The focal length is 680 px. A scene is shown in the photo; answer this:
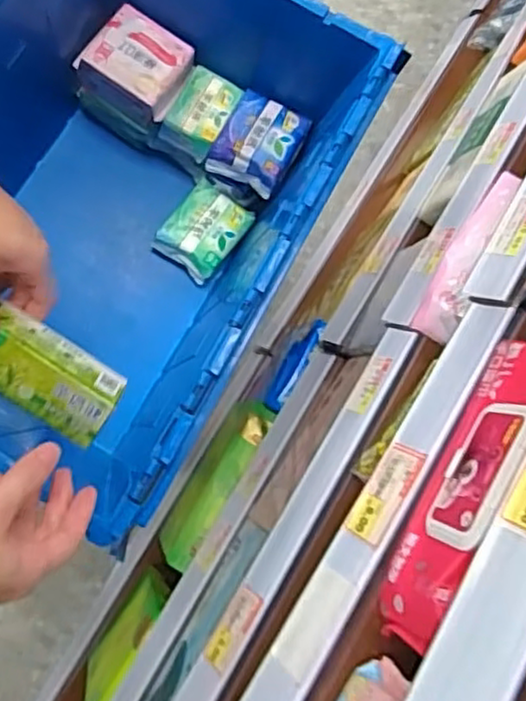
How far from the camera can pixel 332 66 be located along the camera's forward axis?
79.6cm

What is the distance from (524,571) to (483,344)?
233 mm

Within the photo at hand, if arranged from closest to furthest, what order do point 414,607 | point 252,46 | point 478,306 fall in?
point 414,607
point 478,306
point 252,46

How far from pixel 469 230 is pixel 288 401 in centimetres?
41.2

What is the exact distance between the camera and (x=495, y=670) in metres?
0.34

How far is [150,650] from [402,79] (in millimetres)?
1373

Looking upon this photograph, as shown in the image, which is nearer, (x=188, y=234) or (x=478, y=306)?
(x=478, y=306)

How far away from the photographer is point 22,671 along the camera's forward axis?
4.712ft

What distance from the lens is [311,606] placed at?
518 mm

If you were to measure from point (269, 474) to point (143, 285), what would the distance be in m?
0.32

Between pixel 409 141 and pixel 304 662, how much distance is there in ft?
4.11

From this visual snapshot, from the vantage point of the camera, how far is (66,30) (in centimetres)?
84.7

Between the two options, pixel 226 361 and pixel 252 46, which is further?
pixel 252 46

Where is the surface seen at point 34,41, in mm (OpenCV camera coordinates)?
(-316, -428, 846)

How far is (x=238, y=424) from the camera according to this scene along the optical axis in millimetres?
1202

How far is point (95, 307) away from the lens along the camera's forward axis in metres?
1.02

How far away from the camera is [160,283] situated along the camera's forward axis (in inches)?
39.66

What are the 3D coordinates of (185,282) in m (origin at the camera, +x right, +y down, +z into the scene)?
(-0.119, -0.108, 1.005)

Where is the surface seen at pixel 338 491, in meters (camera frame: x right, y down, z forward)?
(0.065, 0.123, 0.687)

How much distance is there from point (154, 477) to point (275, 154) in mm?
463

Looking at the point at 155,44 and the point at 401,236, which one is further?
the point at 401,236

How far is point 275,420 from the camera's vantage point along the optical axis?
106.4 centimetres

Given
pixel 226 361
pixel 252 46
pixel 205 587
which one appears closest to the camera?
pixel 226 361
